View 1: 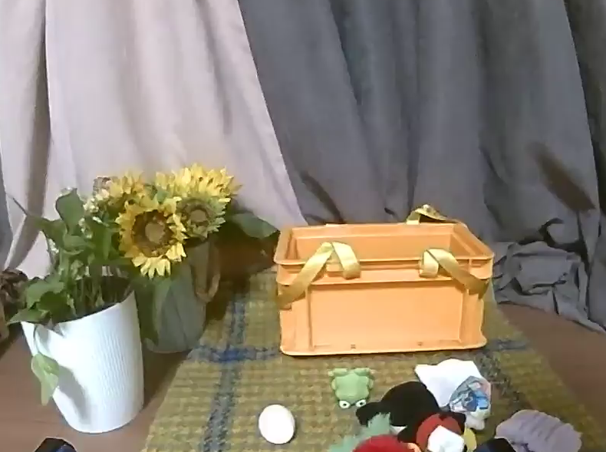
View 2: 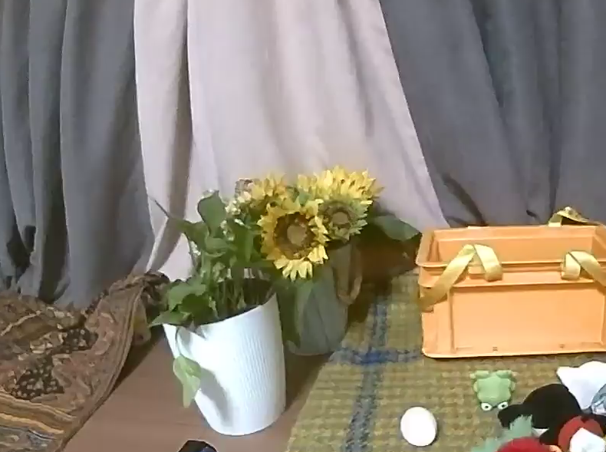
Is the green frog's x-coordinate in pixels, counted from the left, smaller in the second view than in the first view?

no

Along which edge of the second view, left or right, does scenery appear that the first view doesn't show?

left

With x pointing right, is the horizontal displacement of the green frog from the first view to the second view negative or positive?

positive

